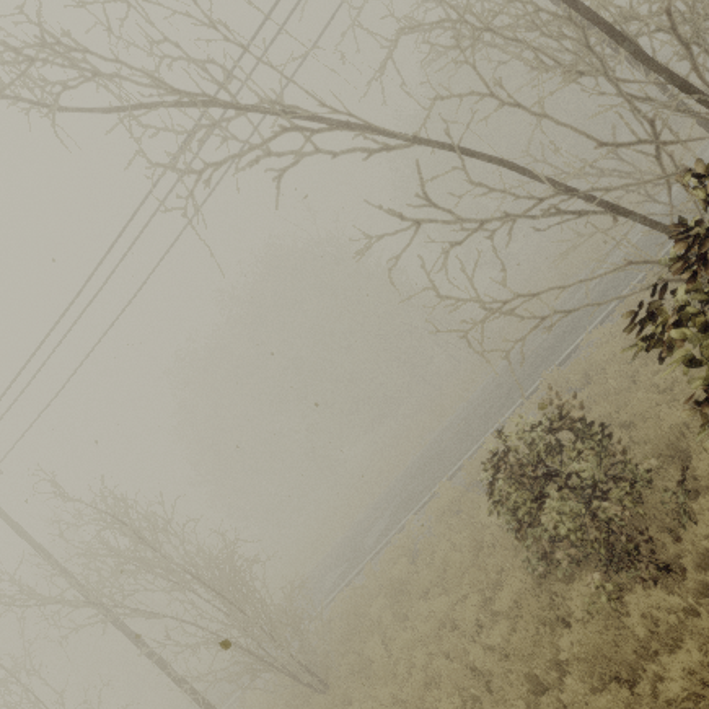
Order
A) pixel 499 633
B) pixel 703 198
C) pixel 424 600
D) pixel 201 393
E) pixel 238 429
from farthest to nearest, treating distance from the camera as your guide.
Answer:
pixel 238 429 → pixel 201 393 → pixel 424 600 → pixel 499 633 → pixel 703 198

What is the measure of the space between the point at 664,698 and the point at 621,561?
2.45 meters

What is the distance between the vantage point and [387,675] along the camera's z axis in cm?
1037

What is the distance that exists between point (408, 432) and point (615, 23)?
27297mm

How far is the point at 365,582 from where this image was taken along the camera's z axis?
16282 mm

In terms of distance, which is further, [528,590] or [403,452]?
[403,452]

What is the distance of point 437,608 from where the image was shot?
11370mm

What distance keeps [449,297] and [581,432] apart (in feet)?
10.2

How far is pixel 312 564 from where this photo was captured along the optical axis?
94.8 ft

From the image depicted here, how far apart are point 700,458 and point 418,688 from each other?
600 centimetres

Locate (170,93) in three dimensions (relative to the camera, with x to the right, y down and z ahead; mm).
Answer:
(-2274, -3161, 6269)

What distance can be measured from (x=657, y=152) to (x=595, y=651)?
5723 millimetres

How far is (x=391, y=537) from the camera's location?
62.3ft

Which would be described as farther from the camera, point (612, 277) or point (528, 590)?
point (612, 277)

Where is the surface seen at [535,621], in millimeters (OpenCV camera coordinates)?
(2683, 4078, 8133)

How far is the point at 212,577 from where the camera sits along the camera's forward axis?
1396cm

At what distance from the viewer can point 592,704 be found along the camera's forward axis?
6203 mm

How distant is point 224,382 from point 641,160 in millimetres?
31095

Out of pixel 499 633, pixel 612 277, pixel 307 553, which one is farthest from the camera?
pixel 307 553

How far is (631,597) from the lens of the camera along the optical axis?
6575 mm

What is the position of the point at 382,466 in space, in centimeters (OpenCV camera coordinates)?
(142, 656, 3020)

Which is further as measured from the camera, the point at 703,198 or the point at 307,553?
the point at 307,553
